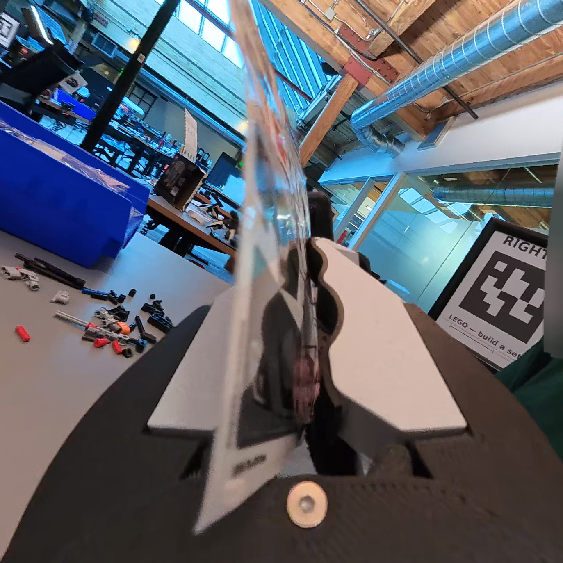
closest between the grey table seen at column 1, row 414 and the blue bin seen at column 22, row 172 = grey table
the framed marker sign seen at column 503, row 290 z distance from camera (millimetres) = 683
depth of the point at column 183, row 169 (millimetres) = 1940
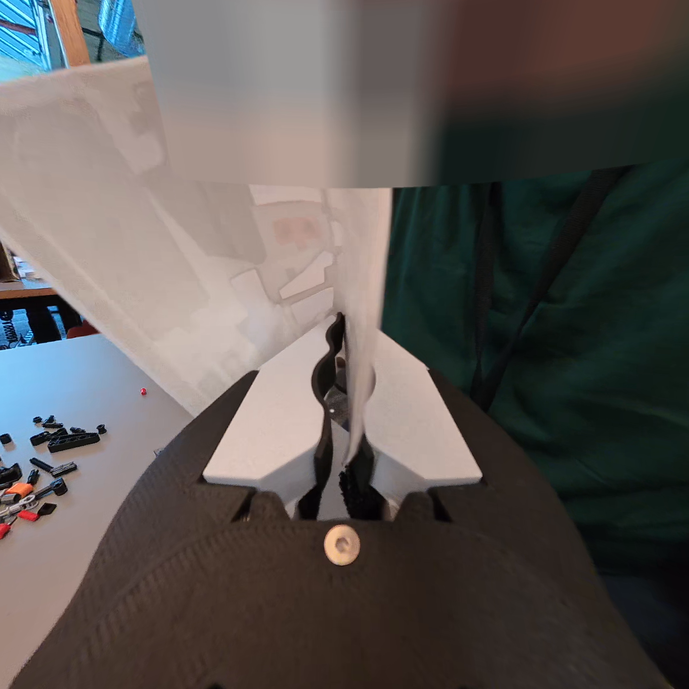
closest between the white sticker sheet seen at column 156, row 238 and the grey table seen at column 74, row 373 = white sticker sheet
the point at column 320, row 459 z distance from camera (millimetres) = 71
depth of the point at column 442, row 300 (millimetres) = 289
